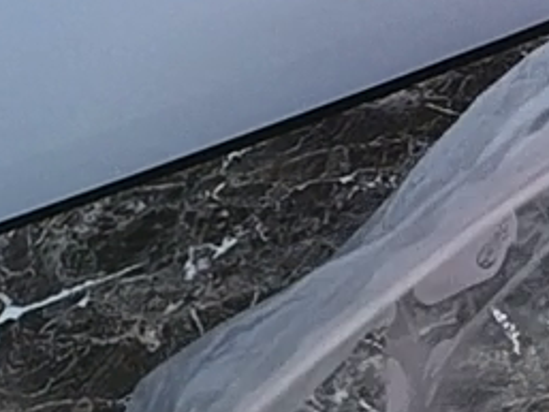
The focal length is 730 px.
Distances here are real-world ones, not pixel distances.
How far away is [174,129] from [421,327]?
0.260 meters

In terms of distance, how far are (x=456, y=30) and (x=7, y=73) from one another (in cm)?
35.3

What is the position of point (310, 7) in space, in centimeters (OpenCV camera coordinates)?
(2.9, -14.4, 52.8)

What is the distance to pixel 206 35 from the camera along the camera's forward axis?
52.1cm

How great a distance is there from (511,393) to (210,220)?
0.791 ft

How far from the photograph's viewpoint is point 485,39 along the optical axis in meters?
0.587

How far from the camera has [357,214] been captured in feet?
1.597

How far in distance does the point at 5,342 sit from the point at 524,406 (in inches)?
13.33

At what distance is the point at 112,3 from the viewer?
48.6 cm

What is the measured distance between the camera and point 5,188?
22.33 inches

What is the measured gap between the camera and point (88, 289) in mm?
500

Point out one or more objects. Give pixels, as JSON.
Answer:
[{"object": "zipper", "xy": [460, 244]}]

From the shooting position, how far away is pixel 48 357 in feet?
1.526

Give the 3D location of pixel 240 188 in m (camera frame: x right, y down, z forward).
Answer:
(-0.025, -0.012, 0.529)

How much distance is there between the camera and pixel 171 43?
1.702 feet

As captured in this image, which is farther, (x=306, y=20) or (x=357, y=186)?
(x=306, y=20)
